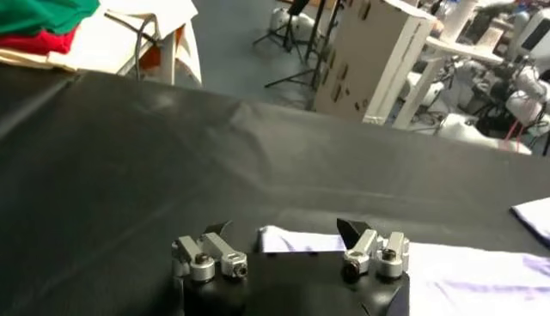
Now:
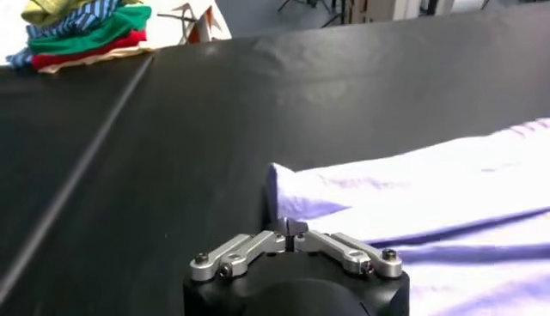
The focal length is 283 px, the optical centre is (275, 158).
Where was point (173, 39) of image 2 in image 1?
[115, 59]
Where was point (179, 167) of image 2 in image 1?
out of view
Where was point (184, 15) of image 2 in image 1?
[144, 28]
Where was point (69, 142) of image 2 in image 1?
out of view
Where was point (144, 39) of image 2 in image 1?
[63, 49]
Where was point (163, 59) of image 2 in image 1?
[83, 92]
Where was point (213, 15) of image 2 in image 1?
[185, 34]
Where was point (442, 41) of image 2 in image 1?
[472, 185]
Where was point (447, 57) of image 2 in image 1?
[486, 218]
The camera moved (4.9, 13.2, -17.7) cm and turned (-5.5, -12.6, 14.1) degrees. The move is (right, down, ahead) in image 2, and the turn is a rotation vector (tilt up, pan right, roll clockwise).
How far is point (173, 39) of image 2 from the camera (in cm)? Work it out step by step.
In image 1: (115, 59)
Lens distortion: small
Without the rotation = (115, 59) rotated by (5.5, 12.6, -14.1) degrees = (165, 72)
Shift in y = 72 − 39 = 33 px
Pixels from centre = 72 − 158 = -86 px
Depth = (focal length × move down − pixels from centre × move ahead) ÷ shift = (283 × 13.2 − (-86) × (-17.7)) ÷ 33 = (3735.6 − 1522.2) ÷ 33 = 2213.4 ÷ 33 = 67.1 cm
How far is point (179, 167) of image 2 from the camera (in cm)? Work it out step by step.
In image 1: out of view, so can't triangulate
Estimated depth ≈ 33.5 cm
